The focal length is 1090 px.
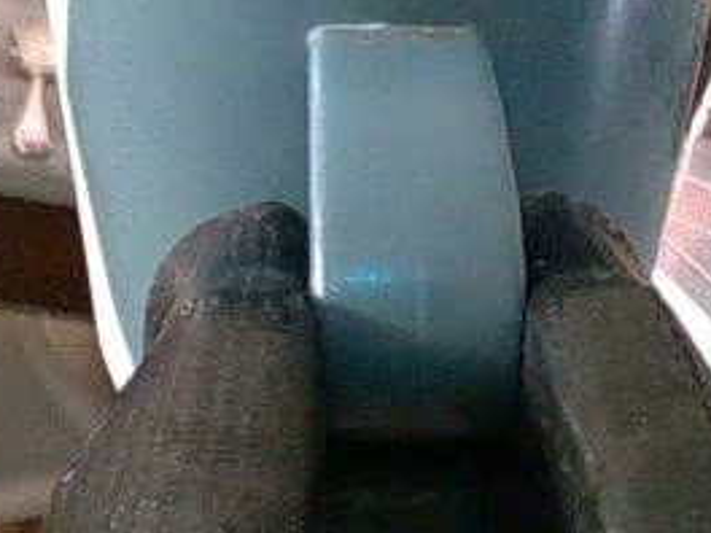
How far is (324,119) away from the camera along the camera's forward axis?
0.271 feet

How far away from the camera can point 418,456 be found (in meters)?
0.082

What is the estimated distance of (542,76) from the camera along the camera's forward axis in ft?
0.321

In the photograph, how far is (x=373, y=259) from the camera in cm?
7.5

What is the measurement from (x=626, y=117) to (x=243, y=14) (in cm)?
4.1

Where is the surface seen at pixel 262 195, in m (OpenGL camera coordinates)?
(-0.009, 0.007, -0.104)

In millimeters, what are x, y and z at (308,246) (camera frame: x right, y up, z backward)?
(-4, 2, -85)

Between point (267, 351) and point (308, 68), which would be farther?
point (308, 68)

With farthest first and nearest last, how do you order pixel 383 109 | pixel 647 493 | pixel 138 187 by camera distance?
pixel 138 187 > pixel 383 109 > pixel 647 493

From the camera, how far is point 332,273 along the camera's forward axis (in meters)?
0.075

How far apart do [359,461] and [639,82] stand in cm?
5.0

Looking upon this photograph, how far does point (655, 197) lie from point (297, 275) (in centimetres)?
6.3

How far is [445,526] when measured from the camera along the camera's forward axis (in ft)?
0.277

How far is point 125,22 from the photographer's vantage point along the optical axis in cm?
10.2

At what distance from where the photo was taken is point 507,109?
0.099 metres

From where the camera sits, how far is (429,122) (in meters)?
0.082

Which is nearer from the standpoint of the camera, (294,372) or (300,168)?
(294,372)

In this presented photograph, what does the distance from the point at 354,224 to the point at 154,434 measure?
0.83 inches

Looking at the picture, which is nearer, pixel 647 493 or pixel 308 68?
pixel 647 493

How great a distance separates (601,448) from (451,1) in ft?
0.135

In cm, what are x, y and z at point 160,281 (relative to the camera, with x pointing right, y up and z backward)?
(-1.6, -0.1, -8.7)

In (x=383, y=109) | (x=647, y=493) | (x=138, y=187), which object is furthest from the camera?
(x=138, y=187)
